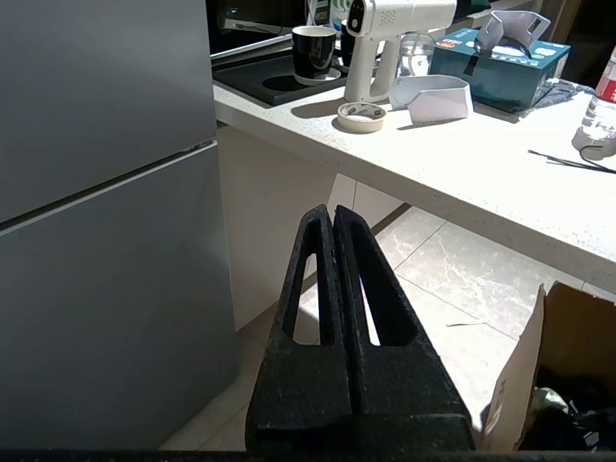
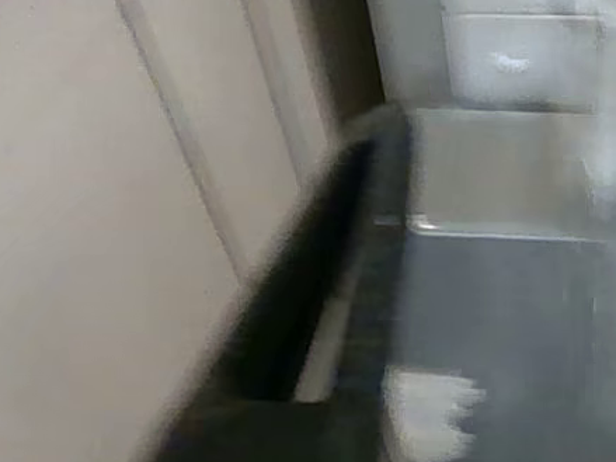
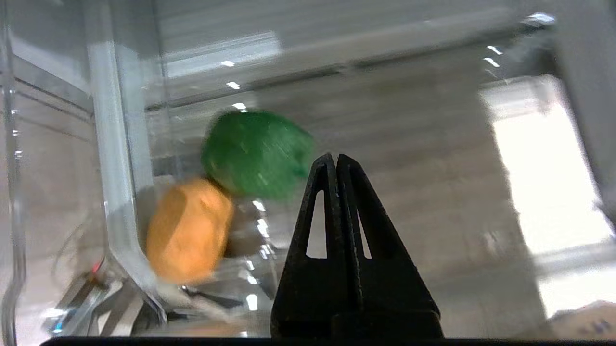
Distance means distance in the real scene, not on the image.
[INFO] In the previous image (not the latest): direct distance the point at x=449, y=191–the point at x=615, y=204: 5.6 cm.
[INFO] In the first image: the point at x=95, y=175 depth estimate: 58.6 cm.
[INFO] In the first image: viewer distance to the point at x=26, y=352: 61.9 cm.
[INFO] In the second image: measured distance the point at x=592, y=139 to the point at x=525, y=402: 11.8 cm.
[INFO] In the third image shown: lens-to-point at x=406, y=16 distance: 29.1 cm.
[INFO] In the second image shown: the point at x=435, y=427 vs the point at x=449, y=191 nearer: The point at x=449, y=191.
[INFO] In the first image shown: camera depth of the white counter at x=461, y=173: 57.4 cm.
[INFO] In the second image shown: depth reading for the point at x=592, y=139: 30.3 cm.
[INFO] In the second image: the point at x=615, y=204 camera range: 28.6 cm.
